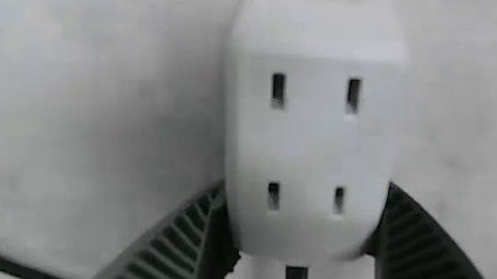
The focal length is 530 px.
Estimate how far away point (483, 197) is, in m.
0.14
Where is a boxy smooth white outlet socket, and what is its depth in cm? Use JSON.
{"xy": [317, 68], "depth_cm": 9.0}
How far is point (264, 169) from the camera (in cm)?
9.9
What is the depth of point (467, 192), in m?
0.13
